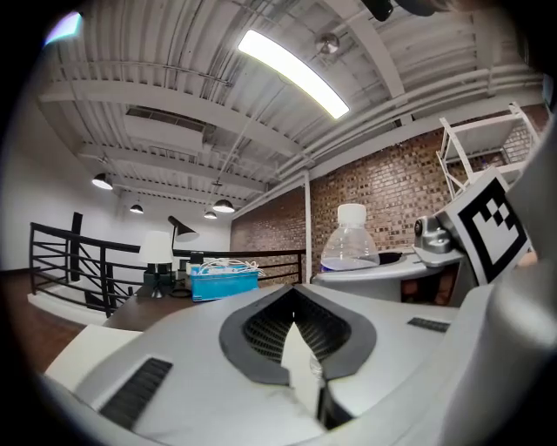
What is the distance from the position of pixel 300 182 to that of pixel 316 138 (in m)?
0.91

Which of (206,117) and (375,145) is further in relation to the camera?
(375,145)

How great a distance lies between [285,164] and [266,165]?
1.825 ft

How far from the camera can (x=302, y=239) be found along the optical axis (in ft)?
8.07

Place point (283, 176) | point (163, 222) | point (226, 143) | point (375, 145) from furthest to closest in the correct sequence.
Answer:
point (163, 222), point (283, 176), point (226, 143), point (375, 145)

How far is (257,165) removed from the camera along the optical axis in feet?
9.26

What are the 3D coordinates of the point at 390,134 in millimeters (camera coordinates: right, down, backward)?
(1475, -1206, -1351)

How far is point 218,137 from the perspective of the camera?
6.300 feet

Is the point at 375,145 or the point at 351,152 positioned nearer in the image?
the point at 375,145

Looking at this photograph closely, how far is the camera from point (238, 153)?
90.91 inches

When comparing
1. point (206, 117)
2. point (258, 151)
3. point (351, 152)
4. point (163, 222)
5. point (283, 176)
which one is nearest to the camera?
point (206, 117)

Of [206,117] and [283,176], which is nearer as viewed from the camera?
[206,117]

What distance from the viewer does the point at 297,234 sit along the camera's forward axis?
2.58 metres

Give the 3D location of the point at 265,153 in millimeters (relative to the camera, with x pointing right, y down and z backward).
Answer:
(-413, -1338, -2459)

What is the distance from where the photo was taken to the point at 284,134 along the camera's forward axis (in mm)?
1981

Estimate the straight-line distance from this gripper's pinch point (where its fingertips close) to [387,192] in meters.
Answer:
1.89

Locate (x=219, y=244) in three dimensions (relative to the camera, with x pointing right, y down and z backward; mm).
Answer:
(-2550, 943, -4728)

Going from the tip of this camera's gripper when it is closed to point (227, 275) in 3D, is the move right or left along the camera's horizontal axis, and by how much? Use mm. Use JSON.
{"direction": "left", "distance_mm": 323}

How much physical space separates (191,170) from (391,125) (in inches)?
150.81

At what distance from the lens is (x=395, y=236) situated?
1.30 metres

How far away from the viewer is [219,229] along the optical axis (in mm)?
4774

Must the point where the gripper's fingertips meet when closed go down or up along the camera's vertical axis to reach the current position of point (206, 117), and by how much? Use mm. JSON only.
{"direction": "up", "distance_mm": 1381}

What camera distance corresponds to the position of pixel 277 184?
348.1cm

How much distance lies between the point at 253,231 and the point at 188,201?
9.184 feet

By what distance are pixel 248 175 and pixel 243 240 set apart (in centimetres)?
229.0

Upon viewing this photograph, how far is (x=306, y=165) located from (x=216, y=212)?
12.901 feet

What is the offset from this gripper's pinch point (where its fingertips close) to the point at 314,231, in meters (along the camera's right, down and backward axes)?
(0.500, 0.142, -2.137)
